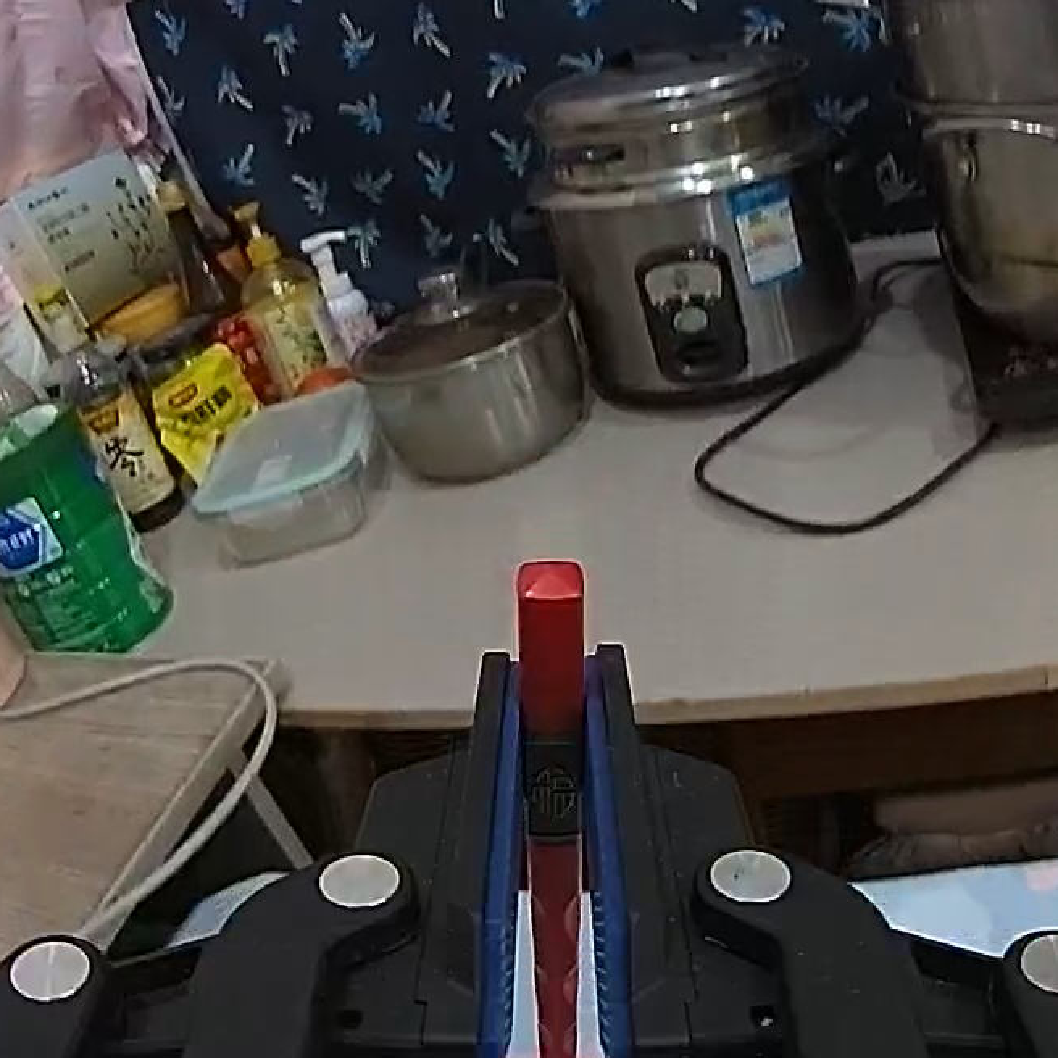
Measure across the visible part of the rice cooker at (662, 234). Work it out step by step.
Real size ≈ 22.4 cm
Edges: (559, 270), (832, 177)
Size in pixels = sqrt((832 - 559)^2 + (270 - 177)^2) = 288 px
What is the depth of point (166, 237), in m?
1.091
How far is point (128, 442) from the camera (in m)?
0.875
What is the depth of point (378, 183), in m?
1.101
